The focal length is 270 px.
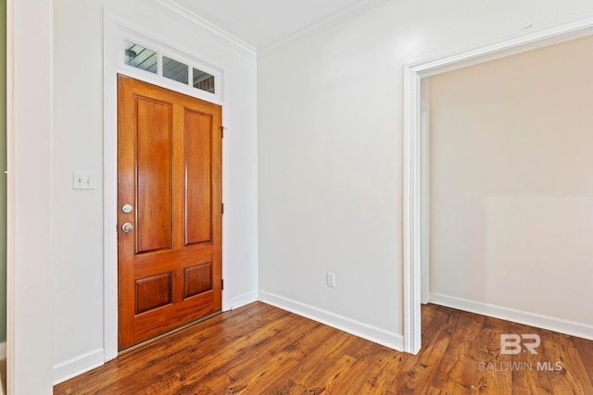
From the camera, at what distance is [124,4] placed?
2012 mm

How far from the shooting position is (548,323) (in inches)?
93.9

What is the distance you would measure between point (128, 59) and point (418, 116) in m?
2.23

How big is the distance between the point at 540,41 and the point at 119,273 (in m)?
3.12

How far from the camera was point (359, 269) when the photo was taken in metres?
2.34

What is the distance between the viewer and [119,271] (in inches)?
78.8

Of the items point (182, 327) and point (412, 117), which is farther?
point (182, 327)

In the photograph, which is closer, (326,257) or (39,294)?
(39,294)

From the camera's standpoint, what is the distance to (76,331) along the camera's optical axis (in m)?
1.80

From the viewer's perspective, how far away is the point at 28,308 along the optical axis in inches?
50.9

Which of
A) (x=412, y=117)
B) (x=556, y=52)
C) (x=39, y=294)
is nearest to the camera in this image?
(x=39, y=294)

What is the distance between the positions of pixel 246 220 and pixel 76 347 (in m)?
1.65

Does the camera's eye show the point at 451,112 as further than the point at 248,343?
Yes

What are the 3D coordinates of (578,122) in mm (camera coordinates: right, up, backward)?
(2359, 627, -2299)

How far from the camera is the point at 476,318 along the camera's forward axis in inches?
103

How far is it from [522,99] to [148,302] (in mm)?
3677

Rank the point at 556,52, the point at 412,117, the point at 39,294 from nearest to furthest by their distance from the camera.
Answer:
the point at 39,294, the point at 412,117, the point at 556,52

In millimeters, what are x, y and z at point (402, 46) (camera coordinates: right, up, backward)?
(795, 1132, -2061)

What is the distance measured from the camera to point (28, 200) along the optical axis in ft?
4.28

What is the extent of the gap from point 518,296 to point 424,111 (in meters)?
1.99

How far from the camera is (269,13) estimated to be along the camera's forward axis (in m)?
2.35

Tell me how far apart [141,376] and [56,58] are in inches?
82.0

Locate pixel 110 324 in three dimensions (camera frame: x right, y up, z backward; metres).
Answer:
(-1.31, -0.89, -1.94)
